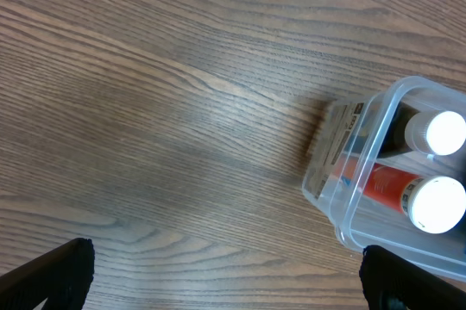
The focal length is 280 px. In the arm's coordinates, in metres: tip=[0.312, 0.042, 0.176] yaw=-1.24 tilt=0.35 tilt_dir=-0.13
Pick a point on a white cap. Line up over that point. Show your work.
White cap: pixel (437, 127)
Where the gripper would land: (194, 163)
Error right in the picture ≈ 0.151 m
Error up in the picture ≈ 0.040 m
Picture right, in the arm's axes = (cos(yaw), sin(yaw)) = (cos(-1.24), sin(-1.24)) = (0.325, -0.946)
Picture up, in the arm's axes = (-sin(yaw), cos(yaw)) = (0.946, 0.325)
Move = error right × picture right + error up × picture up = 0.151 × (0.325, -0.946) + 0.040 × (0.946, 0.325) = (0.087, -0.130) m
New position = tip + move = (0.312, 0.042) + (0.087, -0.130) = (0.399, -0.088) m
Distance to move = √(0.087² + (-0.130)²) = 0.156 m
Already lined up (within 0.02 m)? 0.156 ≥ 0.02, so no
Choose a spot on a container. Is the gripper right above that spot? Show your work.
Container: pixel (368, 223)
Where the gripper would land: (194, 163)
Error right in the picture ≈ 0.195 m
Error up in the picture ≈ -0.073 m
Picture right, in the arm's axes = (cos(yaw), sin(yaw)) = (cos(-1.24), sin(-1.24)) = (0.325, -0.946)
Picture up, in the arm's axes = (-sin(yaw), cos(yaw)) = (0.946, 0.325)
Move = error right × picture right + error up × picture up = 0.195 × (0.325, -0.946) + (-0.073) × (0.946, 0.325) = (-0.006, -0.208) m
New position = tip + move = (0.312, 0.042) + (-0.006, -0.208) = (0.306, -0.166) m
Distance to move = √((-0.006)² + (-0.208)²) = 0.208 m
Lined up (within 0.02 m)? 0.208 ≥ 0.02, so no
